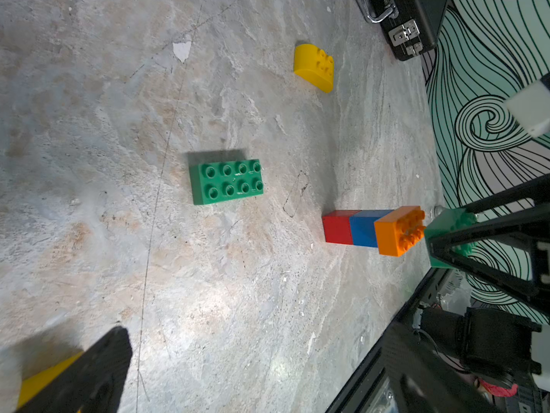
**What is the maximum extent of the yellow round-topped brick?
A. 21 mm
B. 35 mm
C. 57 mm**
C

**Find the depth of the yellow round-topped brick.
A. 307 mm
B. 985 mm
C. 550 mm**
A

